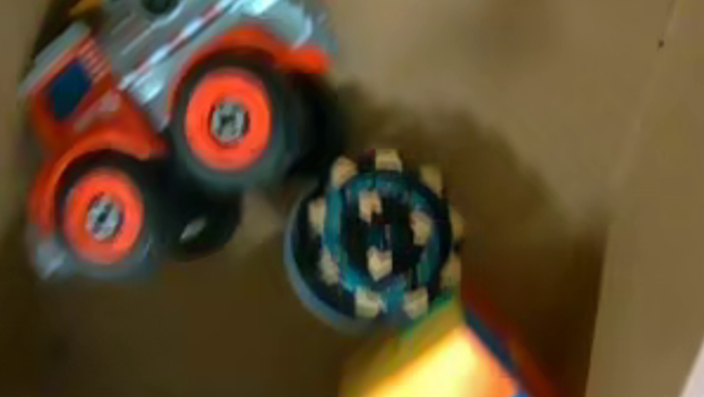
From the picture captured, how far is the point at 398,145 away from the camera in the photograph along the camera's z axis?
25.3 centimetres

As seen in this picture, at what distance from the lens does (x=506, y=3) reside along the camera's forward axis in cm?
24.1

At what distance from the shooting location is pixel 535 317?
262mm

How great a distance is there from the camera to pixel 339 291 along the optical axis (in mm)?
230

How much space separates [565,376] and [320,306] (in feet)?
0.27

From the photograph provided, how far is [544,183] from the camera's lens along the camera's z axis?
253 mm

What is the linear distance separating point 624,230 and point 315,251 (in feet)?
0.31

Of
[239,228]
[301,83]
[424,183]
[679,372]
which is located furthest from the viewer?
[239,228]

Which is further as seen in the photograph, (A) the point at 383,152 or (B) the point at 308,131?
(A) the point at 383,152

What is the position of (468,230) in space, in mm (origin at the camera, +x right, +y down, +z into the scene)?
(39, 11, 258)

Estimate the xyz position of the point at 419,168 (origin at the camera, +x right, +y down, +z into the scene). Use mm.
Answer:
(21, -9, 237)

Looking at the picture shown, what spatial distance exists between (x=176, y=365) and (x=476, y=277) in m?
0.11

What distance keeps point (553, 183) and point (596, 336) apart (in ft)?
0.17

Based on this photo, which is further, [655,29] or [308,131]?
[655,29]

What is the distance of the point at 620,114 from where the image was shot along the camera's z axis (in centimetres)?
24.5

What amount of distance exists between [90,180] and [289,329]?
0.10 metres

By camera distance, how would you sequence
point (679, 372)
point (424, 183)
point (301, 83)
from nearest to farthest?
point (679, 372), point (301, 83), point (424, 183)

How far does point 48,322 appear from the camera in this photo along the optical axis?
10.78 inches

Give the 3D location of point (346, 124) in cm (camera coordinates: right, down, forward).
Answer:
(-0.2, -2.5, 25.3)

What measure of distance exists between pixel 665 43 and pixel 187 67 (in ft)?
0.48

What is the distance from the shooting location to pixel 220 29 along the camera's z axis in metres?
0.20

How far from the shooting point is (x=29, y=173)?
0.799 feet

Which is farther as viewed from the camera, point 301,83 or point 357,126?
point 357,126
